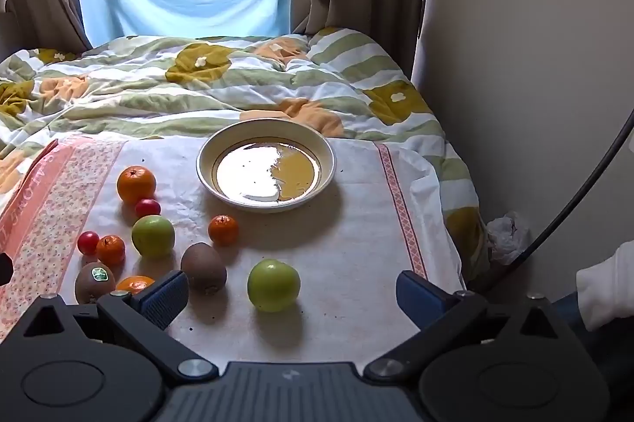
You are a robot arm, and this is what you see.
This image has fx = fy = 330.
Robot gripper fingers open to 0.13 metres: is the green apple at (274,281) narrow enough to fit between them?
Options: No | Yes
Yes
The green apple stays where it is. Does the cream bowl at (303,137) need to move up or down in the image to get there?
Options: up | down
down
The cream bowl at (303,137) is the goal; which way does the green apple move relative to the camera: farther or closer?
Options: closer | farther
farther
